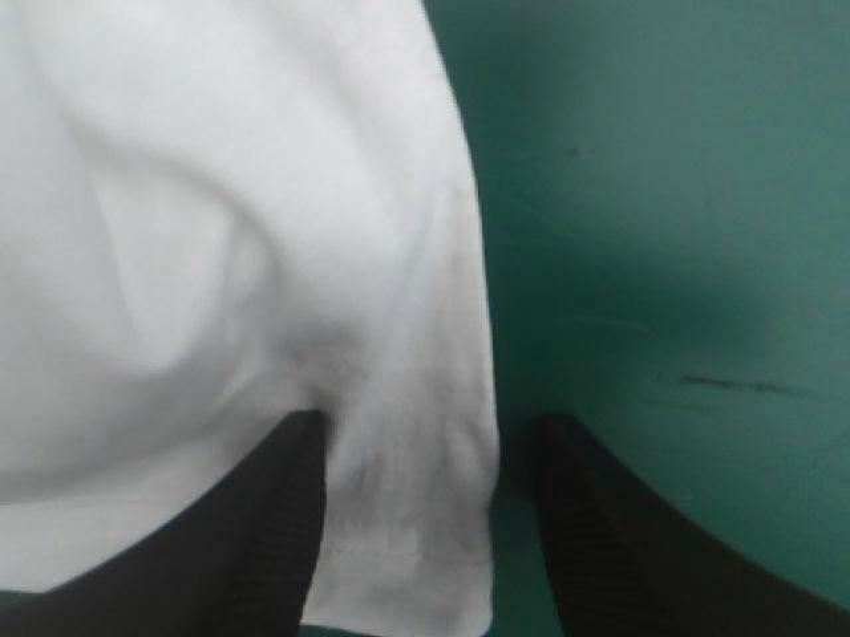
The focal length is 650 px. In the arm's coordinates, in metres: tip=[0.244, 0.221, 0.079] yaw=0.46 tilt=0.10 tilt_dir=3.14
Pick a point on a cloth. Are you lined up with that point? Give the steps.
Cloth: at (413, 532)
Where the gripper would land: (430, 460)
Offset right in the image: about -0.003 m
Offset up in the image: about -0.013 m
Image right, in the arm's axes = (cos(yaw), sin(yaw)) = (cos(0.46), sin(0.46)) = (0.896, 0.444)
Image up, in the arm's axes = (-sin(yaw), cos(yaw)) = (-0.444, 0.896)
Move = offset right * image right + offset up * image up = -0.003 * (0.896, 0.444) + (-0.013) * (-0.444, 0.896) = (0.003, -0.013) m
Goal = tip + move = (0.244, 0.221) + (0.003, -0.013) = (0.247, 0.208) m
Distance to move = sqrt(0.003^2 + (-0.013)^2) = 0.013 m
Lined up (within 0.02 m)? 0.013 < 0.02, so yes
